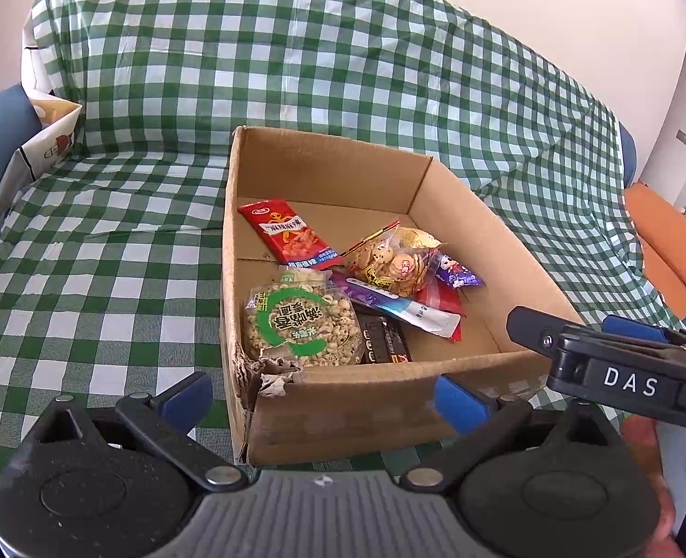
<question>how much behind the spot at (391, 553) is the spot at (334, 42)
Use cm. Round it.</question>
<answer>50 centimeters</answer>
<question>Tell me the distance between the spot at (206, 317) and the spot at (334, 42). Use cm. Round it.</question>
<answer>54 centimeters</answer>
<question>Depth of the spot at (206, 317) from the viewer? Use cm. Round it.</question>
<answer>32 centimeters</answer>
<question>Which of the spot at (252, 298) and the spot at (416, 494) is the camera farther from?</question>
<answer>the spot at (252, 298)</answer>
<question>33 centimeters — is the spot at (207, 193) closer than that to the camera? Return a boolean.</question>
<answer>false</answer>
<question>How far is the spot at (257, 440) from the spot at (252, 298)? Use cm. Round it.</question>
<answer>10 centimeters</answer>
